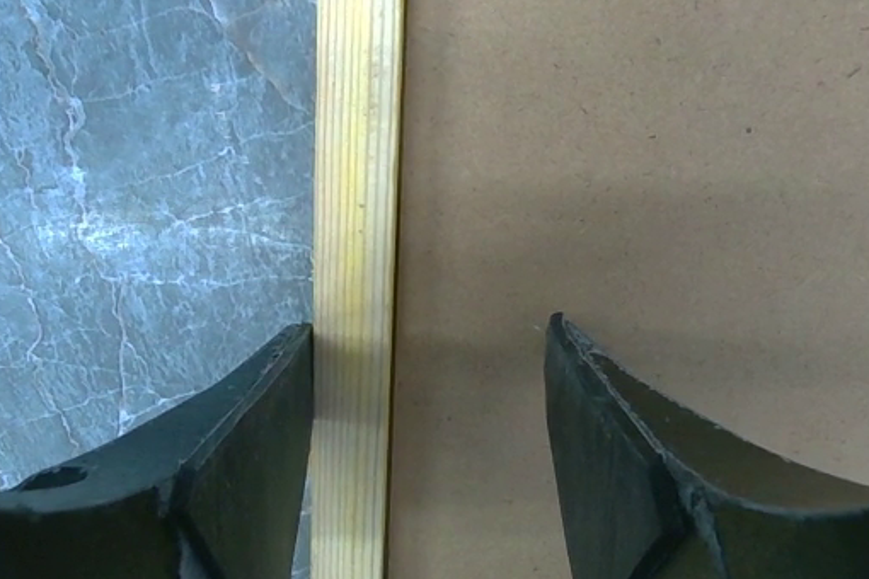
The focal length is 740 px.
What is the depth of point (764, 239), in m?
0.15
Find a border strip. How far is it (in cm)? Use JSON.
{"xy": [348, 193], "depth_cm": 13.8}
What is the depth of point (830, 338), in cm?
15.4
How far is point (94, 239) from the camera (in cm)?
15.8
